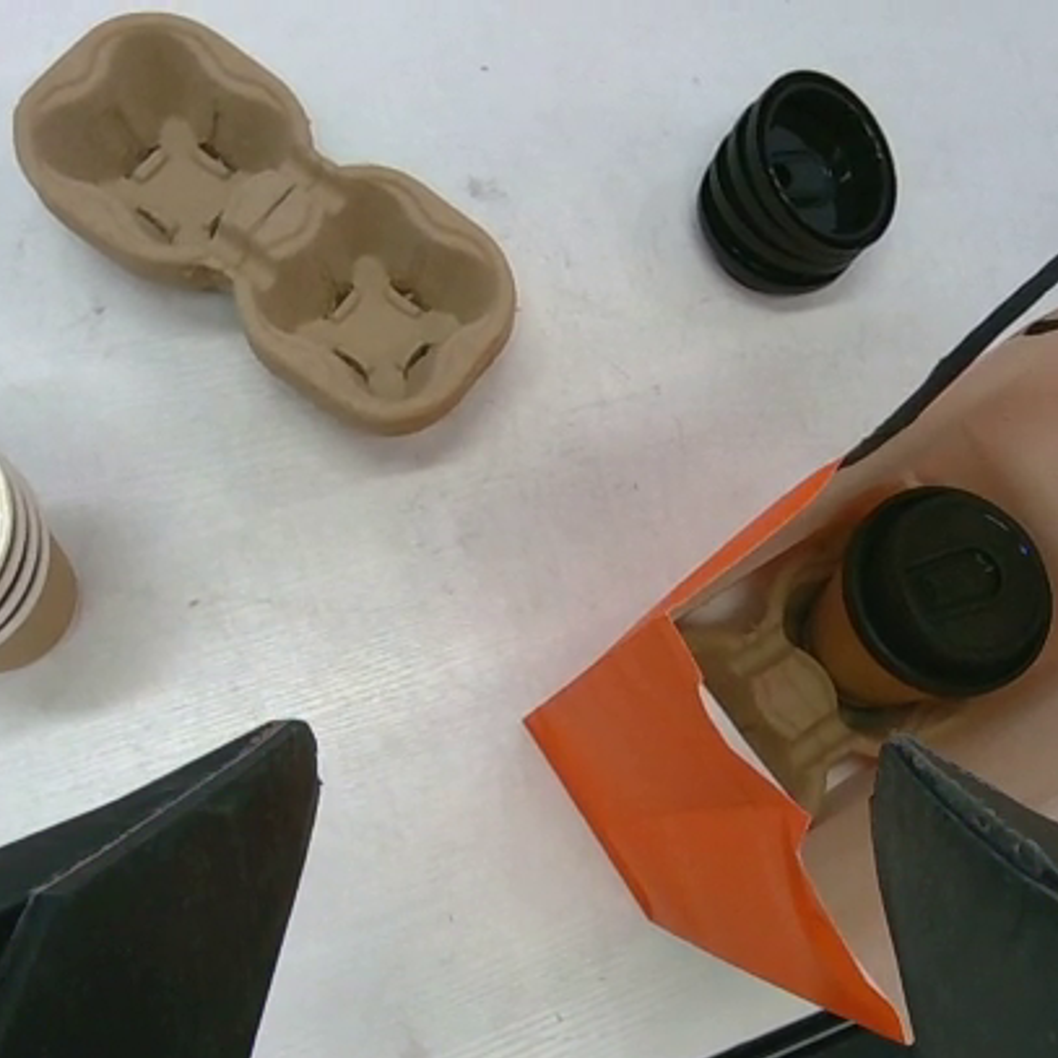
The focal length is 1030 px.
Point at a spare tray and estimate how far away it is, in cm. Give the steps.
Position in the image: (269, 248)
Opposite edges: (52, 64), (480, 377)
Span in pixels = sqrt((480 - 52)^2 + (377 - 64)^2) = 530 px
Real span ≈ 21.7 cm
Depth = focal length * real span / span in pixels = 1030 * 21.7 / 530 = 42.2 cm
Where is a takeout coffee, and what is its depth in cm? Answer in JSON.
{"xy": [934, 599], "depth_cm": 39.5}
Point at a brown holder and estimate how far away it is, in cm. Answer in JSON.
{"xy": [747, 687], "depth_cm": 46.3}
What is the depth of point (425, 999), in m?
0.449
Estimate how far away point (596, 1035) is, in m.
0.462
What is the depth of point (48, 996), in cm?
8.2
